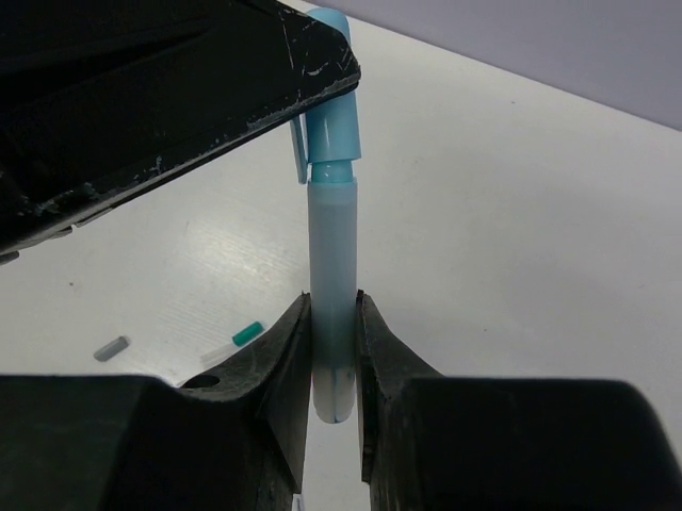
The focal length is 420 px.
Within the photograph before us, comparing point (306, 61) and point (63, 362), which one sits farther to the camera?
point (63, 362)

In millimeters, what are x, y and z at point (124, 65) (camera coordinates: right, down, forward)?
(-43, -36, 79)

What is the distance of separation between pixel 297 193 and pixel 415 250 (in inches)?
5.60

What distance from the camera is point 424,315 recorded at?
1.395ft

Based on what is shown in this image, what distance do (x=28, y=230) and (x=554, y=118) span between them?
1.663 ft

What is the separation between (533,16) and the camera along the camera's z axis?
408mm

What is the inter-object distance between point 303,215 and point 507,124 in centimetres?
25.0

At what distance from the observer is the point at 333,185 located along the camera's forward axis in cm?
11.8

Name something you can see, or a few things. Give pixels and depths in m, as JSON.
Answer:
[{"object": "pale pen", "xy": [331, 240], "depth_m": 0.123}]

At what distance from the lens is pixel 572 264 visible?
0.428 meters

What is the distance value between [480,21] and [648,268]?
311mm

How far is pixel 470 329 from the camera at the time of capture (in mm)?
420

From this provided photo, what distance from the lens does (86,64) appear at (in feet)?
0.246

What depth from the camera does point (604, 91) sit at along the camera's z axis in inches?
17.81

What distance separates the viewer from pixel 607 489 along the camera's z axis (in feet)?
0.096

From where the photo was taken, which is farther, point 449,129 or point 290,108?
point 449,129

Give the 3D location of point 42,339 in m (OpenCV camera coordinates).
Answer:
(-0.326, 0.091, 0.440)
